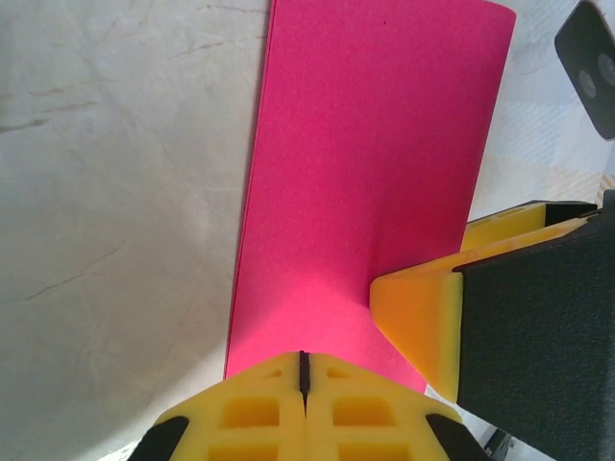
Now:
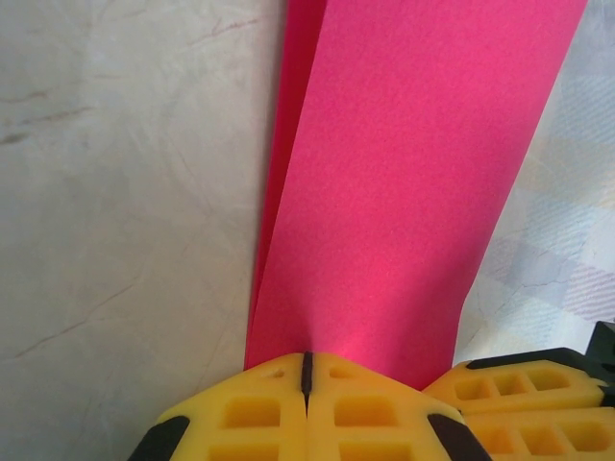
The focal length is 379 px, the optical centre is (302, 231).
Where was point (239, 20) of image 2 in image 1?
[208, 42]
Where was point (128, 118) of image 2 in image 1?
[122, 112]
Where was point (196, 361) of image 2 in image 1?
[172, 320]
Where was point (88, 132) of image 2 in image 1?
[92, 120]
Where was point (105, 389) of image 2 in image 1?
[95, 337]
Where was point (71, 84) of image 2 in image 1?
[82, 84]
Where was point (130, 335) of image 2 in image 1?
[117, 290]
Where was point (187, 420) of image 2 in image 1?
on the gripper
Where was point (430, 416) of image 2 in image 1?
on the gripper
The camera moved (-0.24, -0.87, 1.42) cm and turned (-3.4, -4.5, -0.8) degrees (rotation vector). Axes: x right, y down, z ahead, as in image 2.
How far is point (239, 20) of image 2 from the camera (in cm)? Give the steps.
Match in image 1: (208, 42)
Lens distortion: small
Corrected for the turn = (208, 42) rotated by (3.4, 4.5, 0.8) degrees = (239, 15)
Parallax in y = 15 − 20 = -5 px, too small to triangulate
Depth ≈ 4.6 cm
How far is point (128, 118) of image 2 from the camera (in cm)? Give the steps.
Match in image 1: (122, 112)
Lens distortion: small
Corrected for the turn = (122, 112) rotated by (3.4, 4.5, 0.8) degrees = (156, 89)
Parallax in y = 89 − 118 = -29 px
Pixels from centre = 89 − 231 = -142 px
Depth = (focal length × move down − pixels from centre × move ahead) / parallax = (379 × (-0.87) − (-142) × 1.42) / (-29) = (-329.73 − (-201.64)) / (-29) = -128.09 / (-29) = 4.4 cm
